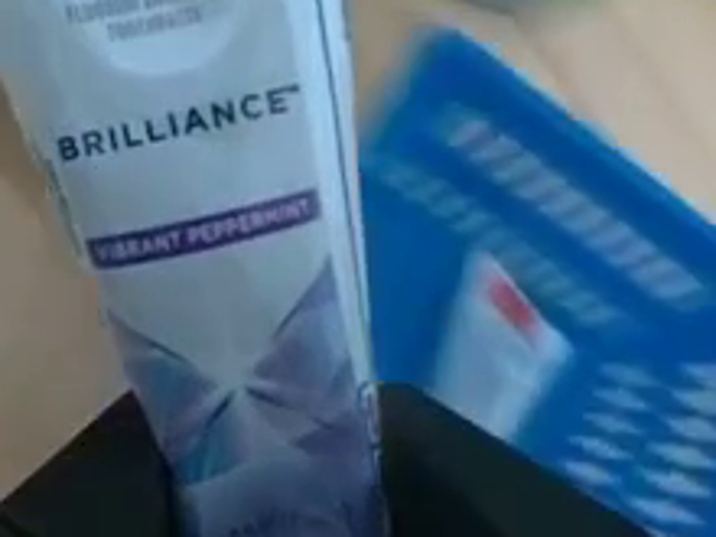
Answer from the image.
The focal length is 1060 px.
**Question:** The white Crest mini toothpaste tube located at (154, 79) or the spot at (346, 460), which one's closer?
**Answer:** white Crest mini toothpaste tube located at (154, 79)

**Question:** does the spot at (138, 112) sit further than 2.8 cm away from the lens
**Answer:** Yes

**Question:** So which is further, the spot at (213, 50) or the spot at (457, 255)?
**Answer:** spot at (457, 255)

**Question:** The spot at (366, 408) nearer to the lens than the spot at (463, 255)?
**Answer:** Yes

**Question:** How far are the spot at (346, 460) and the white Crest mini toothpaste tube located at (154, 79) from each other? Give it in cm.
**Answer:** 3.6

